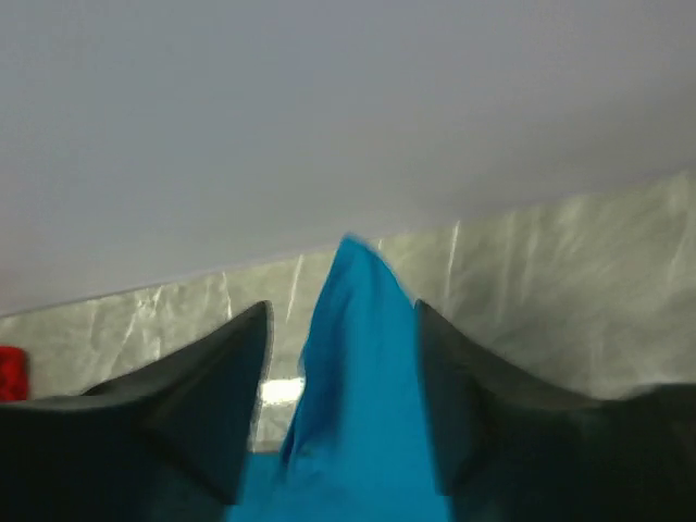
Between the surface at <541, 201> and the surface at <270, 44>, the one closer to the camera is the surface at <270, 44>.
Of the surface at <382, 253> and the surface at <497, 370>, the lower depth value goes to the surface at <497, 370>.
Seen from the camera, the surface at <356, 116> lies at a depth of 212 millimeters.
